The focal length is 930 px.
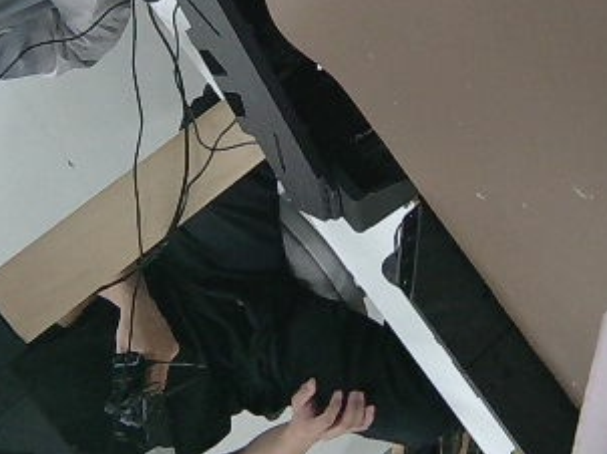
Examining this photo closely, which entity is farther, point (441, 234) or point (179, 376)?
point (179, 376)

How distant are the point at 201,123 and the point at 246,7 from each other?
580 mm

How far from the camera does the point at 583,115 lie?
415 mm

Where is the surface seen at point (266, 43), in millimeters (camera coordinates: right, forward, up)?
(-26, 641, 128)

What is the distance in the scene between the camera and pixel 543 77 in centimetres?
41.8

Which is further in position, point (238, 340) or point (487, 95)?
point (238, 340)

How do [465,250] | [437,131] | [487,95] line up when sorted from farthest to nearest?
[465,250] > [437,131] > [487,95]

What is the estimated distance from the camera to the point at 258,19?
2.083ft

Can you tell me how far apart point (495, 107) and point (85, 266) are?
0.784 metres

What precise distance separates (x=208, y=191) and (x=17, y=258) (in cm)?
24.3

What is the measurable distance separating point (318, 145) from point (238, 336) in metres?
1.089

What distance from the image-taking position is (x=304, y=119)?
2.167ft

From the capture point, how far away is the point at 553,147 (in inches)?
17.87

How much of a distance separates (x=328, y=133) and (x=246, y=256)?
3.464 ft

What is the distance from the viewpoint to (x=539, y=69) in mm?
418

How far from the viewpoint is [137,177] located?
117.6 cm

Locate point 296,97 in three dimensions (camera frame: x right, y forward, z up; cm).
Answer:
(-0.5, 65.8, 9.2)

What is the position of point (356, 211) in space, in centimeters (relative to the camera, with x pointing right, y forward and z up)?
(3.8, 67.4, 1.1)

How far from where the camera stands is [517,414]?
65.9 cm

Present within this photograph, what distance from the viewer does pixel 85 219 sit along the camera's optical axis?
3.800ft

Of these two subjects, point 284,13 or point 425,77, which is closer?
point 425,77

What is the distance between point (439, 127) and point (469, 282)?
0.148 m

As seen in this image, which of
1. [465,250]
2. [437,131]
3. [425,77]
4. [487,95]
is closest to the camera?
[487,95]
